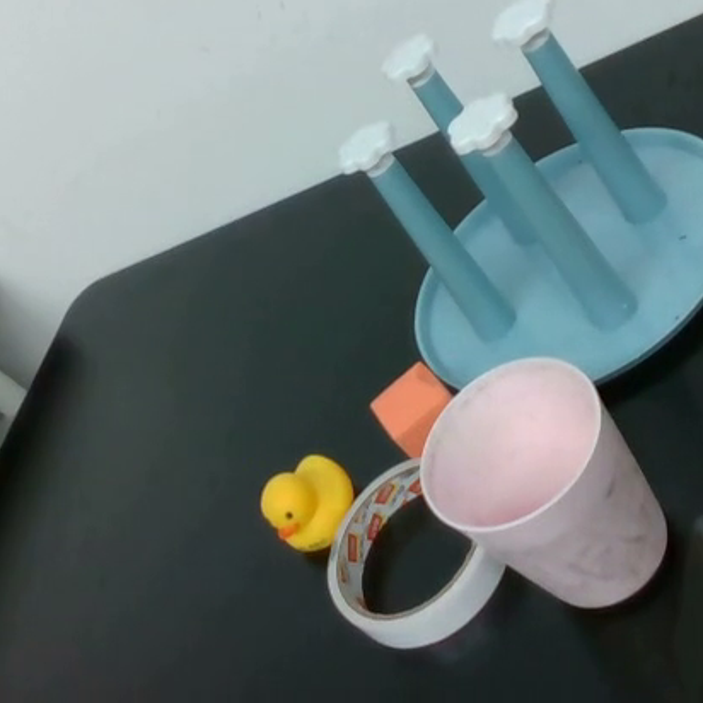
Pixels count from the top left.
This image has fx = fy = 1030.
relative to the light blue tray at <671, 258>, is the cup down or up in the photo
down
Which way, right or left, should the cup be shifted to be centred horizontally in the image?
left
To put the light blue tray at <671, 258> where the cup is, should it go right or left in the photo?
left
Is the cup too wide to fit between gripper fingers that open to 10 cm? Write 1 for yes and 0 for no.
0
